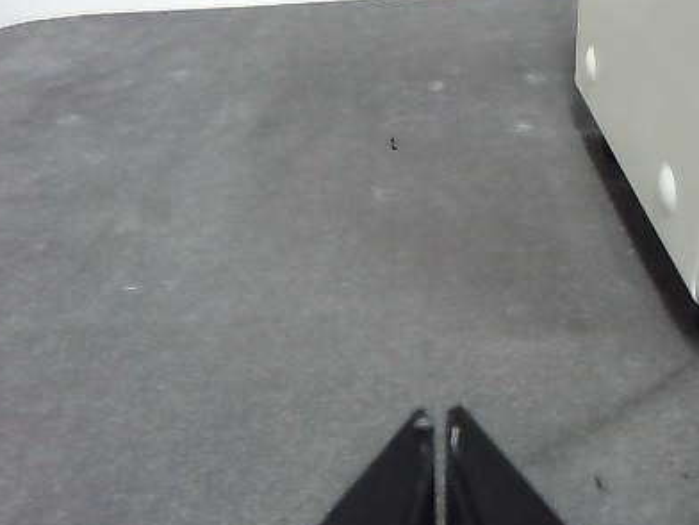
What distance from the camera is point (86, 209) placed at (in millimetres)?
439

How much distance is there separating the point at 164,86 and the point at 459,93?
20.5 centimetres

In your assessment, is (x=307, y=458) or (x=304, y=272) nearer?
(x=307, y=458)

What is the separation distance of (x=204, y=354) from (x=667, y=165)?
0.193 m

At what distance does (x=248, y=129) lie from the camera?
503mm

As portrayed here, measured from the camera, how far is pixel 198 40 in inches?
25.67

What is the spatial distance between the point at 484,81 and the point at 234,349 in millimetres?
283

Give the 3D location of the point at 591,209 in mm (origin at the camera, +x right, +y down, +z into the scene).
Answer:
(117, -26, 383)

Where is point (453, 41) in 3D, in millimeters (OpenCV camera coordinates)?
(77, -164, 592)

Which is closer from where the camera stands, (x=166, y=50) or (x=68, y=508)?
(x=68, y=508)

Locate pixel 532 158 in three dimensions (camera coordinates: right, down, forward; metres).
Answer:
(0.100, -0.057, 0.433)

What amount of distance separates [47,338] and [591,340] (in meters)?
0.221

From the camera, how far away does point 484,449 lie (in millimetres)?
102

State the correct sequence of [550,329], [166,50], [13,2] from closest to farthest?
1. [550,329]
2. [166,50]
3. [13,2]

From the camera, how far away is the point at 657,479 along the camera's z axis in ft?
0.822

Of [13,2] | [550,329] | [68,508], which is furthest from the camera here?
[13,2]

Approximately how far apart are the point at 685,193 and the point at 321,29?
1.411 feet

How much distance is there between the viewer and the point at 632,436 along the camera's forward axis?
26.6 cm

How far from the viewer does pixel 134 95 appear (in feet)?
1.858

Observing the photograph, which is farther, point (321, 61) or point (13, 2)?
point (13, 2)

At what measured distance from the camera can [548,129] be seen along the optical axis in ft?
1.508

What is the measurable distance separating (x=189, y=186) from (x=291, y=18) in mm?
279

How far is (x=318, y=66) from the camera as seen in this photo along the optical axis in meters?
0.578
